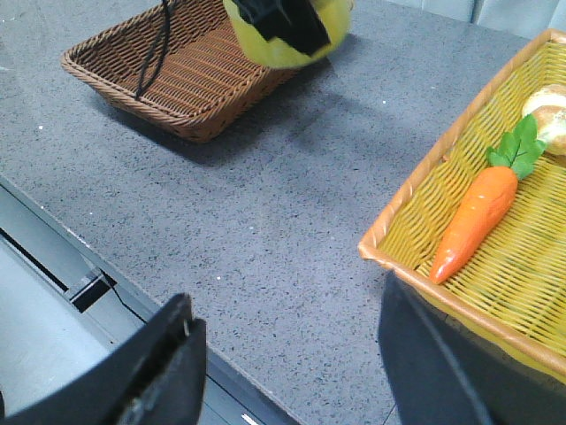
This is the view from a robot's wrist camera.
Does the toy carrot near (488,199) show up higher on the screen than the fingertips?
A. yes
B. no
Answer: A
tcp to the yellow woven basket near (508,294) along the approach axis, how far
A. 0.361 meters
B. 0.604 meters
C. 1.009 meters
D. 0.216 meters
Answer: D
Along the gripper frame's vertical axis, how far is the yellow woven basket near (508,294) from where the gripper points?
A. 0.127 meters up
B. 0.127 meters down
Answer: B
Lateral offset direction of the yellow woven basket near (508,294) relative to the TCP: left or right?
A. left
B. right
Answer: B
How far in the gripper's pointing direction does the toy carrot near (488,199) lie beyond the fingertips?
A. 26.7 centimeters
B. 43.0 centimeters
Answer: A
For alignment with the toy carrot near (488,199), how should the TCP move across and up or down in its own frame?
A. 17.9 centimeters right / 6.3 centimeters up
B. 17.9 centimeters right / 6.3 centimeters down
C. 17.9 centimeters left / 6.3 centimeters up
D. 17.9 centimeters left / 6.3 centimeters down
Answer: B
